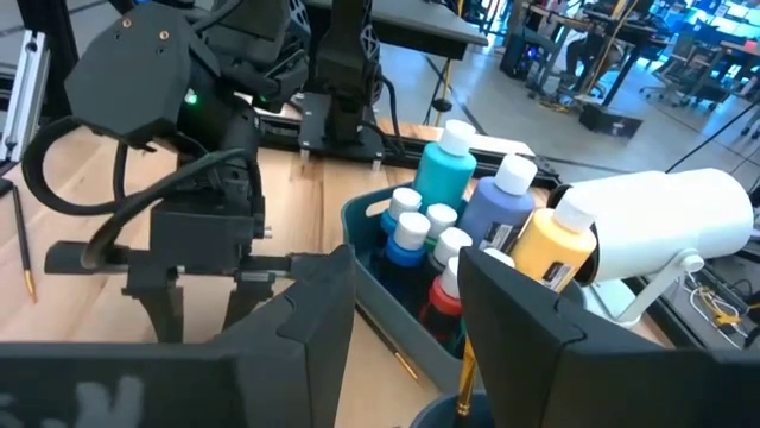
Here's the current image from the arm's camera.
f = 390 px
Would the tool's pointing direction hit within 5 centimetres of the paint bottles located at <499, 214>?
No.
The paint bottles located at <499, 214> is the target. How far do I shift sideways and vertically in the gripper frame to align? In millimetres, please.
Right 86 millimetres; down 49 millimetres.
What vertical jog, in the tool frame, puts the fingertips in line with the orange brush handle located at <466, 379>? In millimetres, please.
Down 71 millimetres.
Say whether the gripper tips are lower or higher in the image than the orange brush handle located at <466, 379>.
Higher.
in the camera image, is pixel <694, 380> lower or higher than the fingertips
Lower.
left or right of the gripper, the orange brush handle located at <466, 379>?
Right.
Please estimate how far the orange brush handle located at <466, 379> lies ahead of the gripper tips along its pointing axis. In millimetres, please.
37 millimetres.
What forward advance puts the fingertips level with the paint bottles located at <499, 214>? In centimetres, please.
19 centimetres.
